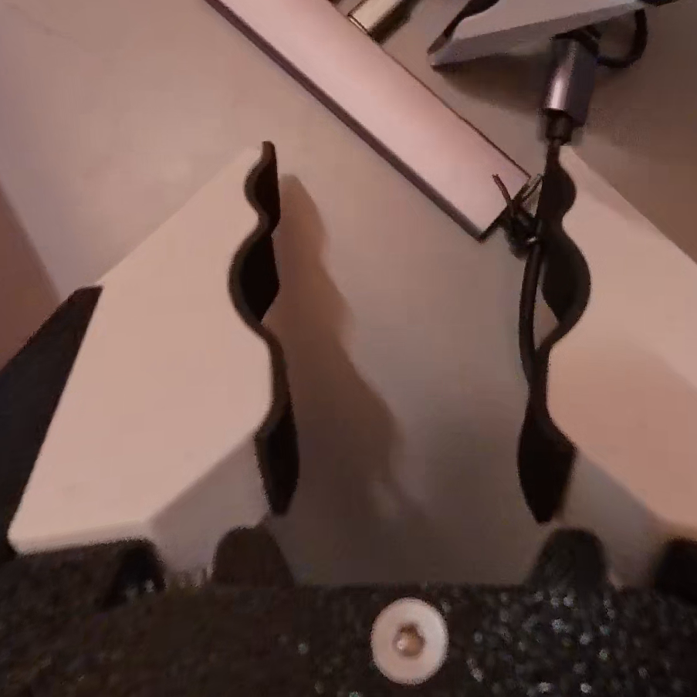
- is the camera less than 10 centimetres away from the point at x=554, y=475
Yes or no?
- yes
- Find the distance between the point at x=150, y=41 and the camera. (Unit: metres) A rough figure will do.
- approx. 0.16 metres
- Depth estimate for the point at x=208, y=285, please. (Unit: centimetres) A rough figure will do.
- approx. 10 centimetres
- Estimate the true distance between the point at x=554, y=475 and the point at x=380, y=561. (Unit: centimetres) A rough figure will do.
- approx. 10 centimetres
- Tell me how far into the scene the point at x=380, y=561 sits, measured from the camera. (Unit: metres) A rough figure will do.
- approx. 0.17 metres
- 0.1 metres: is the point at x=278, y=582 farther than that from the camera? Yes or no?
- no
